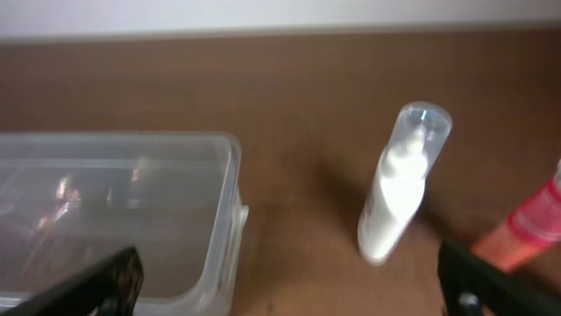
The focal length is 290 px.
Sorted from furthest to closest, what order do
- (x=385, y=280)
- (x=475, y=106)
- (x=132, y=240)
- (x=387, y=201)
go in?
(x=475, y=106)
(x=132, y=240)
(x=385, y=280)
(x=387, y=201)

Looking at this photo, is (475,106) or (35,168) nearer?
(35,168)

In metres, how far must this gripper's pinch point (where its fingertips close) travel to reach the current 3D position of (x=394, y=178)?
0.115

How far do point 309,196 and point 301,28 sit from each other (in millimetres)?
407

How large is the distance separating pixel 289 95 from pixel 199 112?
13.5 centimetres

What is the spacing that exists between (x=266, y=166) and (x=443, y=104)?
266mm

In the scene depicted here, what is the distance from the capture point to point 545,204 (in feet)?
0.531

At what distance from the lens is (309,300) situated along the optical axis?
0.237 metres

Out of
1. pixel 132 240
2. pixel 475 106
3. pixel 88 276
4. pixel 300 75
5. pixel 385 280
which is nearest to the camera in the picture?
pixel 88 276

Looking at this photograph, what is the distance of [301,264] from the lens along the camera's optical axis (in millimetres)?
258

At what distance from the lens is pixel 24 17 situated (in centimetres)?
58.4

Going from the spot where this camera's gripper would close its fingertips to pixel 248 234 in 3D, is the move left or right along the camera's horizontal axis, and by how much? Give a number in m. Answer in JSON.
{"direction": "left", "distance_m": 0.029}

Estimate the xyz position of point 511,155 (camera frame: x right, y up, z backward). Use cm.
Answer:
(27.1, 0.1, -32.7)

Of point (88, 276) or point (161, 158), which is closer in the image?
point (88, 276)

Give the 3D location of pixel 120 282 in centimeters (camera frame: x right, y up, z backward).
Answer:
(-4.3, -3.4, -7.6)

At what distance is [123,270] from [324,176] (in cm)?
26.1

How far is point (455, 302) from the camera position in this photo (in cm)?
8.1

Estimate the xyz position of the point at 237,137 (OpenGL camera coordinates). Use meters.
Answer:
(-0.052, 0.026, -0.374)

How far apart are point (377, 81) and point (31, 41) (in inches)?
28.44

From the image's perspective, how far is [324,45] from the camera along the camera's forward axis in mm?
524

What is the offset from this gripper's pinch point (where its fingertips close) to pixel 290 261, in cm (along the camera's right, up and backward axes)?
(1.2, -6.0, -16.5)

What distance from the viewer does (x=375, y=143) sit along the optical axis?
1.155ft

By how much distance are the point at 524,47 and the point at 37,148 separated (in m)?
0.707

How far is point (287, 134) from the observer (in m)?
0.370

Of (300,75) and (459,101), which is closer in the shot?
(459,101)

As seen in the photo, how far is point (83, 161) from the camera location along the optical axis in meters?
0.274

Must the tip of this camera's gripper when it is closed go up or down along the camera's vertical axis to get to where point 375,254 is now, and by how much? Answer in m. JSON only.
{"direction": "down", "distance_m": 0.049}
